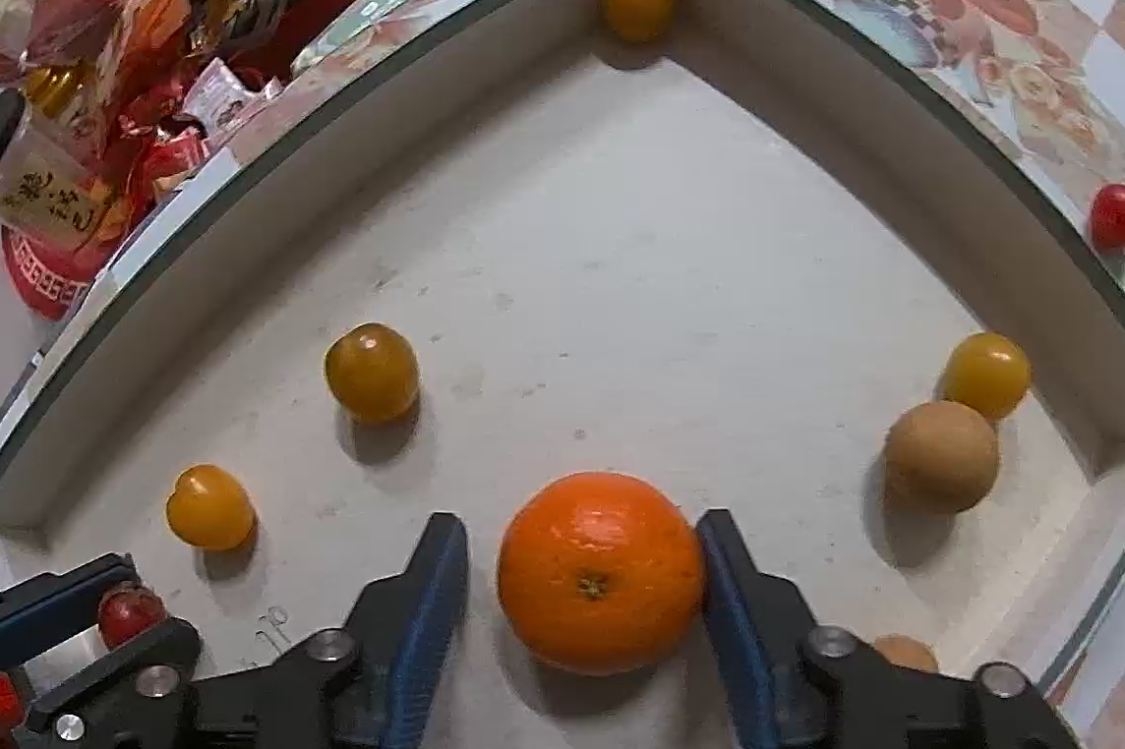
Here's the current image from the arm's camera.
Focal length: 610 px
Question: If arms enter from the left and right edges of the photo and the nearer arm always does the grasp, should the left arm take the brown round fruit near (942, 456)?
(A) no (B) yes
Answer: A

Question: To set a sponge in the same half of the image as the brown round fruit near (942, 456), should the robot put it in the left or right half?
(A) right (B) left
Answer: A

